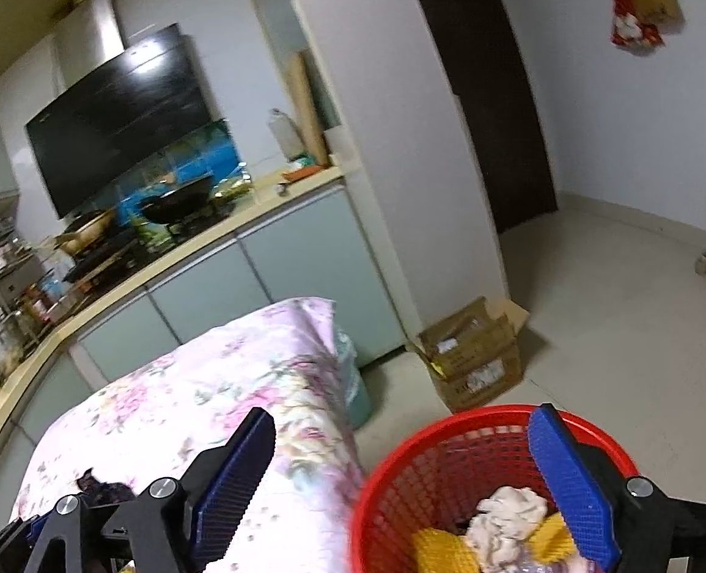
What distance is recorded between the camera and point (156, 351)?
1.19m

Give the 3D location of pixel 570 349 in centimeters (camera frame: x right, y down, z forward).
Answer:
(73.8, 20.9, 111.6)

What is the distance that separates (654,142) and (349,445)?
187.5 cm

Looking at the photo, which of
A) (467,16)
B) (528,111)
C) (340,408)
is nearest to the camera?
(340,408)

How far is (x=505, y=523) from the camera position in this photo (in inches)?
9.14

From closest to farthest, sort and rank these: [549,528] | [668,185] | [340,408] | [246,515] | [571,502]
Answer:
1. [571,502]
2. [549,528]
3. [246,515]
4. [340,408]
5. [668,185]

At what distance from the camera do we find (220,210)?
1394mm

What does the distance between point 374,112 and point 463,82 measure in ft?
3.97

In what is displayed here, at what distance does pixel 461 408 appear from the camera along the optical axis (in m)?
1.07

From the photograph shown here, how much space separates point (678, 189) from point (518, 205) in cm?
99.3

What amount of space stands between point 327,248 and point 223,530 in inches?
46.87

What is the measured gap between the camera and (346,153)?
1013 millimetres

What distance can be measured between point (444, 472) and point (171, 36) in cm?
177.4

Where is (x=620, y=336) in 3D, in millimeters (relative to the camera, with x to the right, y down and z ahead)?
(917, 159, 1050)

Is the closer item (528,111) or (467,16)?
(467,16)

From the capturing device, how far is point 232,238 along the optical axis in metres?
1.16

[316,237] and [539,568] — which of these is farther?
[316,237]

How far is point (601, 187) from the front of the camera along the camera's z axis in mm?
1751

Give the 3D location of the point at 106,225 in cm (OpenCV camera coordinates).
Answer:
(-96.9, -25.1, 122.8)

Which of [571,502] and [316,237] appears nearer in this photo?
[571,502]

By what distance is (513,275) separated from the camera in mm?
1659

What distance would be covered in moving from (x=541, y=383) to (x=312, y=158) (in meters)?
1.07

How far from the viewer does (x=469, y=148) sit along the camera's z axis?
974mm
